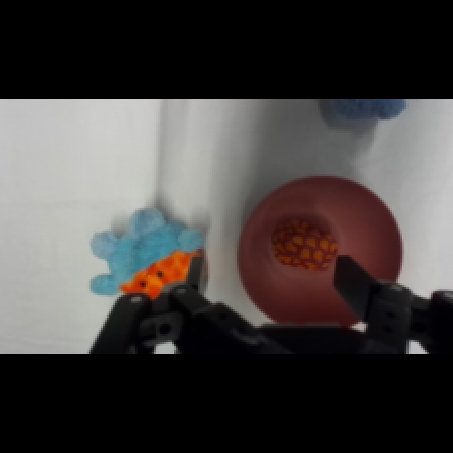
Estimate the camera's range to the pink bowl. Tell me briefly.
Roughly 269mm from the viewpoint.
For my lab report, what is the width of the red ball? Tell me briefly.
The red ball: about 78mm.
